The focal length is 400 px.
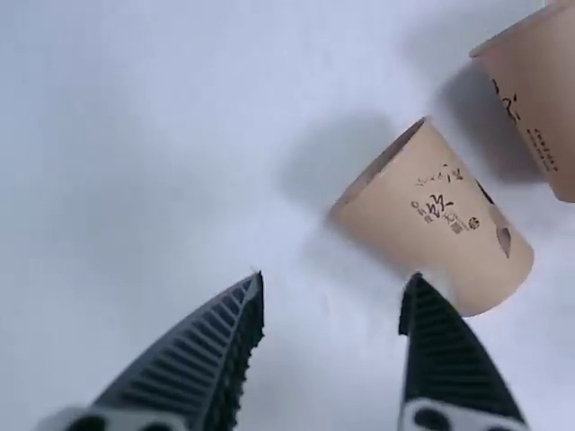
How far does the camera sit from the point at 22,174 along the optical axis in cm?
31.5

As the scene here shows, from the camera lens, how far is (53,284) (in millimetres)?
322

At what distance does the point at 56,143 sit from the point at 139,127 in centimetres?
7.2

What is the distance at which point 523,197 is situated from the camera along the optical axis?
0.748 feet

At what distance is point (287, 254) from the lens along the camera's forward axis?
268 millimetres

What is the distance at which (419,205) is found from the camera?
0.178 m

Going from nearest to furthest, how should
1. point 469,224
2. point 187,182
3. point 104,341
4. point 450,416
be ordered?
point 450,416 < point 469,224 < point 187,182 < point 104,341

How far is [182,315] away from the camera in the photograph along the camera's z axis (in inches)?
11.62

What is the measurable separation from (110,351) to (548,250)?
0.309 metres

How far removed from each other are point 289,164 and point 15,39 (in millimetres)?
231

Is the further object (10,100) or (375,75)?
(10,100)

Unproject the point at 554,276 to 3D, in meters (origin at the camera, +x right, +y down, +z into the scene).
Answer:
(0.150, 0.034, 0.229)

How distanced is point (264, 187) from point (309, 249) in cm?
5.0

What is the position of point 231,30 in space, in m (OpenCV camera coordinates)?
(-0.036, -0.118, 0.258)

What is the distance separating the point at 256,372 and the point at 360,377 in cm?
7.3

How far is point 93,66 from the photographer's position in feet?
0.941

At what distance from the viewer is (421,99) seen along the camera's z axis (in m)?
0.235

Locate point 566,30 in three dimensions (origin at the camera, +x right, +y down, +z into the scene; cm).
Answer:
(10.7, -7.2, 15.6)

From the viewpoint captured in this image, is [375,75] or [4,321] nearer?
[375,75]

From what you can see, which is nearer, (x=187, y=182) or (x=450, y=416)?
(x=450, y=416)

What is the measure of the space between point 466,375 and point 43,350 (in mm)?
354

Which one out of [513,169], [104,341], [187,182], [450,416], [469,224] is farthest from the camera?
[104,341]

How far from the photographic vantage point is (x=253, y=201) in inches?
10.59
